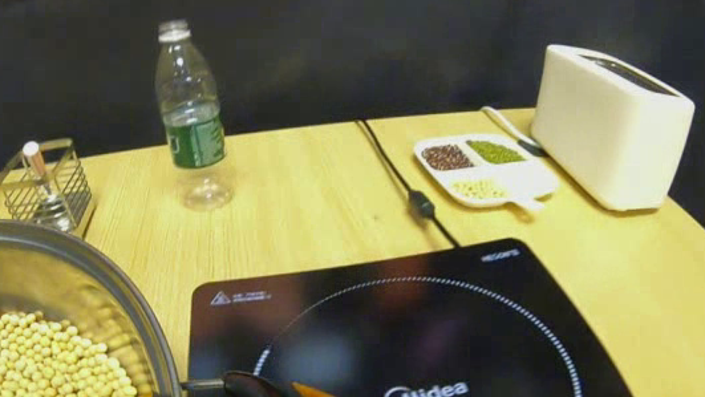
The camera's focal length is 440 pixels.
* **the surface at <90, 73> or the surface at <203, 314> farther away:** The surface at <90, 73>
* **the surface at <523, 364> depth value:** 24.6 centimeters
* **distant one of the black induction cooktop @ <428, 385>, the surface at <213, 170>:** The surface at <213, 170>
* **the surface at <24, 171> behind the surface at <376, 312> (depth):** 9.6 centimeters
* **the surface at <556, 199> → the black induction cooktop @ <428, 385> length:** 35.8 centimeters
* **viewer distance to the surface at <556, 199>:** 49.6 centimeters
